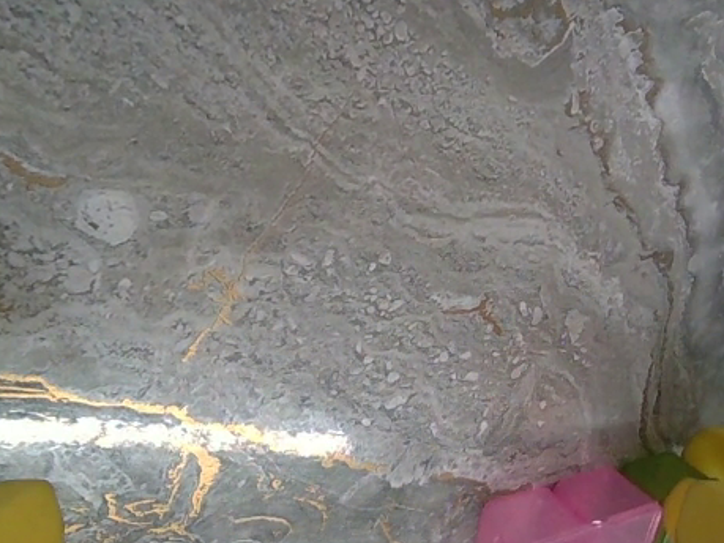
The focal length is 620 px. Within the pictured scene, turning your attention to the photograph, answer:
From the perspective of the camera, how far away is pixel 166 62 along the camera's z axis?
105 mm

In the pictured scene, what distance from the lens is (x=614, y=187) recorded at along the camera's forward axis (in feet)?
0.529

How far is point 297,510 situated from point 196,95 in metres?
0.104

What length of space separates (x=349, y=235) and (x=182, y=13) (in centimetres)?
5.4

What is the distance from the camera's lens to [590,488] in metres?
0.196

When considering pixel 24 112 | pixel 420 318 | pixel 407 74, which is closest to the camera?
pixel 24 112

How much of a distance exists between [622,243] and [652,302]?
0.091 ft

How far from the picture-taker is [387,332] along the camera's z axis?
0.483ft

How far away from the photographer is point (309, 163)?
12.3cm

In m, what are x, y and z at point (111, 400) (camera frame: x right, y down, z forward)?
(-0.051, 0.026, 0.124)

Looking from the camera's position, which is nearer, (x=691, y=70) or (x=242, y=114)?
(x=242, y=114)

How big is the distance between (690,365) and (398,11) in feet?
0.521

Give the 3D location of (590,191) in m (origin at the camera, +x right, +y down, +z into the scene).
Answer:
(0.058, -0.020, 0.158)

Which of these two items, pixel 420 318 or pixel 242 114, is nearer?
pixel 242 114

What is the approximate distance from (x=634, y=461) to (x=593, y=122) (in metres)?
0.128

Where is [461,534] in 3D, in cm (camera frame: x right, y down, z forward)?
(3.1, 8.1, 18.9)

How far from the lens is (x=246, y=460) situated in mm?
144

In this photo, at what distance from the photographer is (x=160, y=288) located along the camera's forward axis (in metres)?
0.120

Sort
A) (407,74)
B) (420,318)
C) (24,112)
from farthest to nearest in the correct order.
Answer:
(420,318), (407,74), (24,112)

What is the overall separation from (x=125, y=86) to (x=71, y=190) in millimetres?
20

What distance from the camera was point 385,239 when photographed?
137mm

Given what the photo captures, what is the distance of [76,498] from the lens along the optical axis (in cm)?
12.8

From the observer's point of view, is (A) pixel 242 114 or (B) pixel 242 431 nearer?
(A) pixel 242 114
